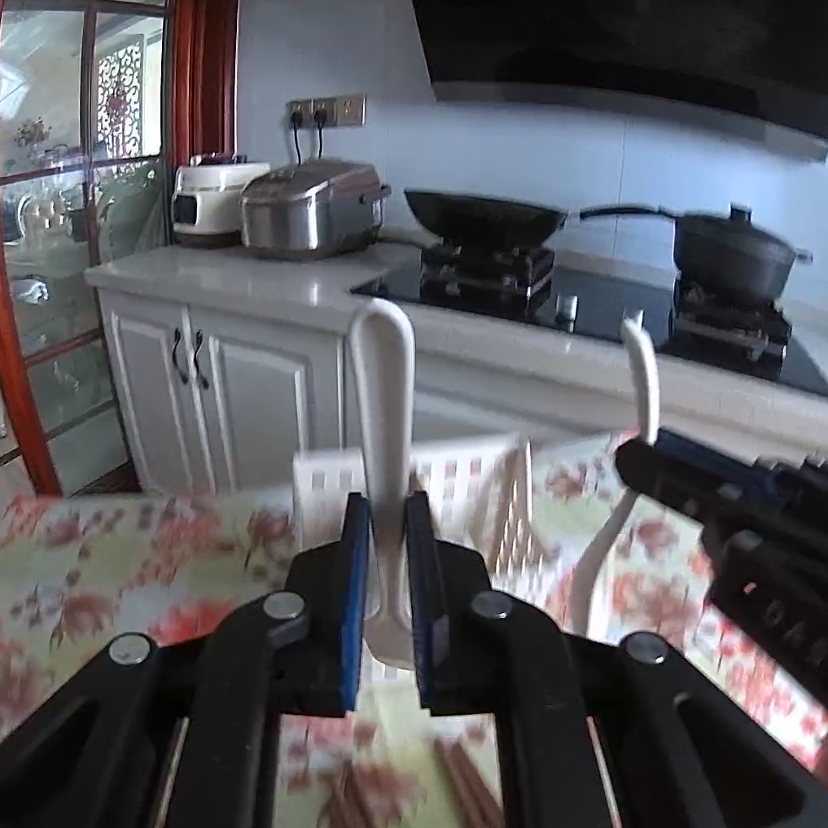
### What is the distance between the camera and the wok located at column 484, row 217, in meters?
0.785 m

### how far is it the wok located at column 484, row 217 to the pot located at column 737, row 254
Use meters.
0.421 m

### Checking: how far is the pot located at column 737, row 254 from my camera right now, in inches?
24.6 in

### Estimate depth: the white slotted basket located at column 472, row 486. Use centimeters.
32.9 cm

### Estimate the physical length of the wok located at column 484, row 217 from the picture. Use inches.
9.9 in

